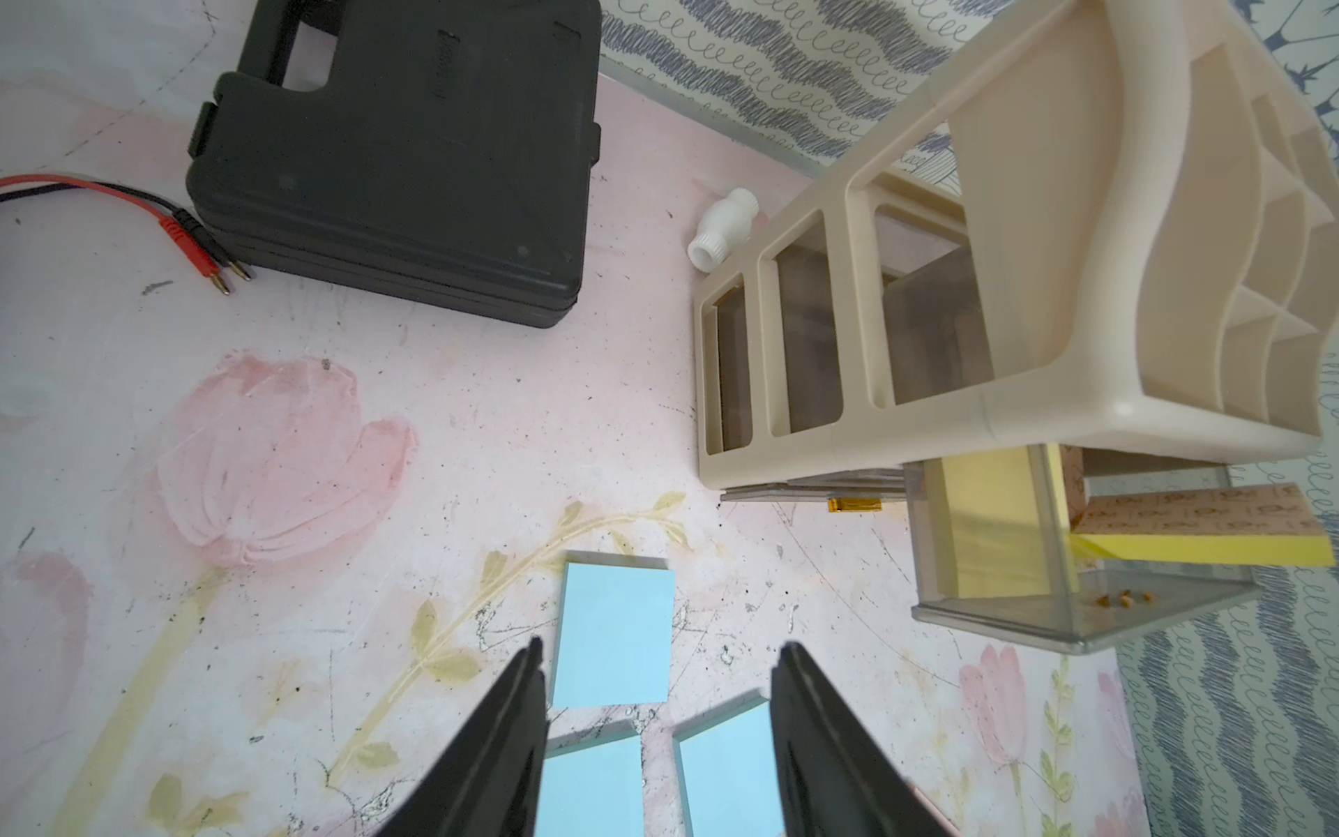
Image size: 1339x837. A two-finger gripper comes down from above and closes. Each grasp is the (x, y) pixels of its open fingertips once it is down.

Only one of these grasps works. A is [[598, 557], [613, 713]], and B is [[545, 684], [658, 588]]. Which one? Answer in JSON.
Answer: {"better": "A", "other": "finger_hits_object"}

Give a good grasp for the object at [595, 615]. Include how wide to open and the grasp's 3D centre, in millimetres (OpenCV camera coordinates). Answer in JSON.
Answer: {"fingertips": [[613, 556], [619, 713]], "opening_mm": 90, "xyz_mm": [-29, 139, 308]}

